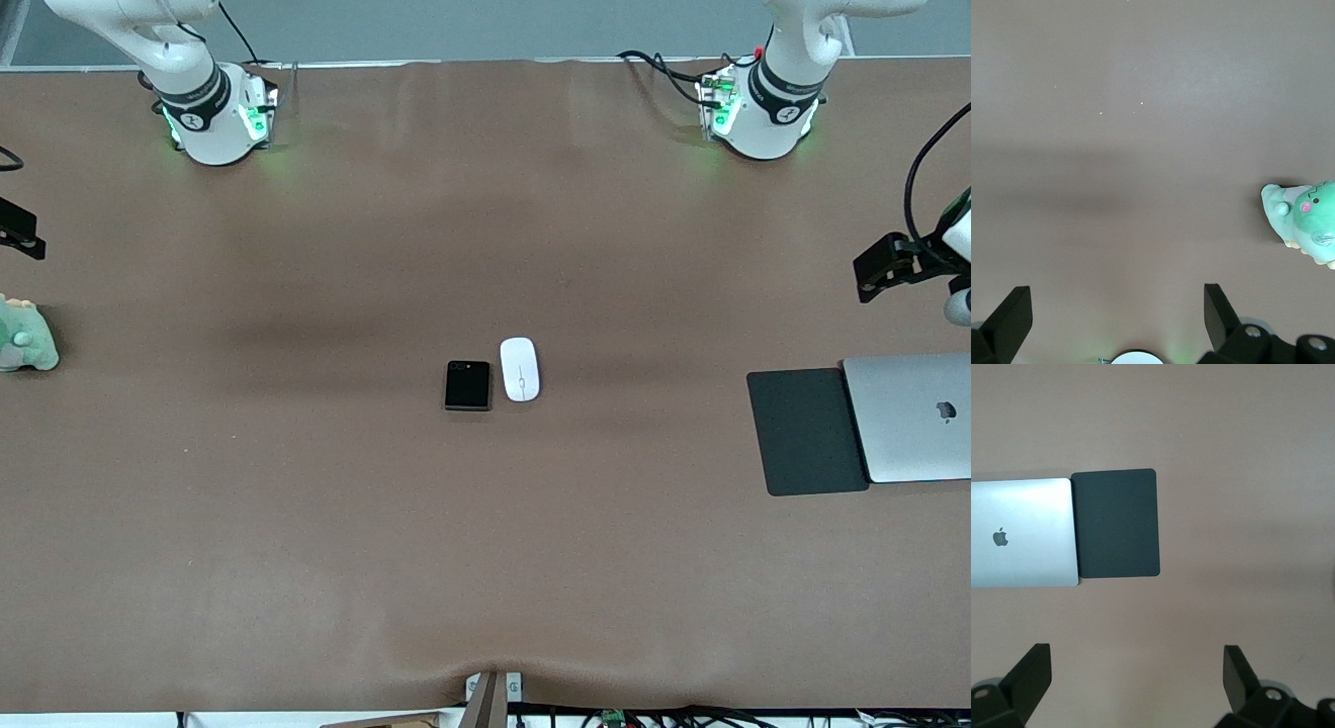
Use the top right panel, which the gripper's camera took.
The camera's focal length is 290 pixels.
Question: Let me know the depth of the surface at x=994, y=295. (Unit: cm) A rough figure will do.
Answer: The surface at x=994, y=295 lies at roughly 65 centimeters from the camera.

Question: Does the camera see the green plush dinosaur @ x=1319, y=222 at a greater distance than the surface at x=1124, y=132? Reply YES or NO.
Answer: NO

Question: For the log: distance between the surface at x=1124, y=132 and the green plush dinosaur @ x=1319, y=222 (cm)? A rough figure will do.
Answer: Straight-line distance, the surface at x=1124, y=132 to the green plush dinosaur @ x=1319, y=222: 36 centimeters.

